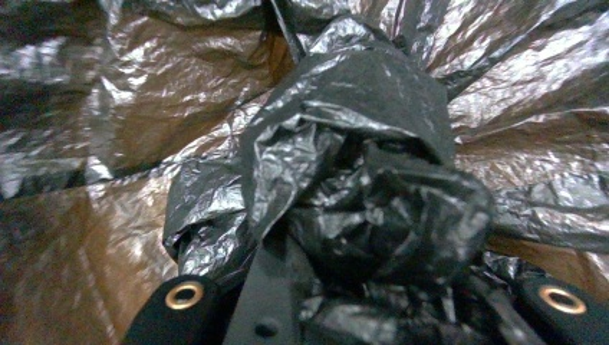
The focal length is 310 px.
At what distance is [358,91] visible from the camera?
71mm

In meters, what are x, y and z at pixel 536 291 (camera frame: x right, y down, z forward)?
(0.047, 0.024, 0.063)

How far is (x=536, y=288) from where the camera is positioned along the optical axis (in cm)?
6.3

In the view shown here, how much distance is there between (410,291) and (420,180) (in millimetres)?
22

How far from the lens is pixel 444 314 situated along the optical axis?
0.060 m

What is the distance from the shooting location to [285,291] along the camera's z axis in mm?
64

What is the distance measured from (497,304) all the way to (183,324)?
5.9 cm

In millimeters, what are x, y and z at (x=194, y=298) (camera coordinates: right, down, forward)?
(-22, 25, 63)

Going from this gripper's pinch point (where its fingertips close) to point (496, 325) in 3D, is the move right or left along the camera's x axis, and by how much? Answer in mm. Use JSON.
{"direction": "right", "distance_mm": 27}

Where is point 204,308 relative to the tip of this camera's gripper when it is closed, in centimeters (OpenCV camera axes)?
(-2.8, 2.0, -5.2)

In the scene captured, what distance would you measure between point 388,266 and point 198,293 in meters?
0.039

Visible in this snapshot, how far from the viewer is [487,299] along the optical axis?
0.199ft

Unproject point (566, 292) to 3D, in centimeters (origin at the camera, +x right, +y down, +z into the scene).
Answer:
(5.3, 2.4, 6.2)

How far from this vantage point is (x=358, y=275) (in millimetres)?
63

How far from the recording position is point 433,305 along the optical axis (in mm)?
61

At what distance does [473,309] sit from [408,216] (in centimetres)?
2.5

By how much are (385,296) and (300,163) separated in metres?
0.032

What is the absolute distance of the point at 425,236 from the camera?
0.185ft

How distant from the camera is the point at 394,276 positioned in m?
0.060

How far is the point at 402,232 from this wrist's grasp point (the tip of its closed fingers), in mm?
56
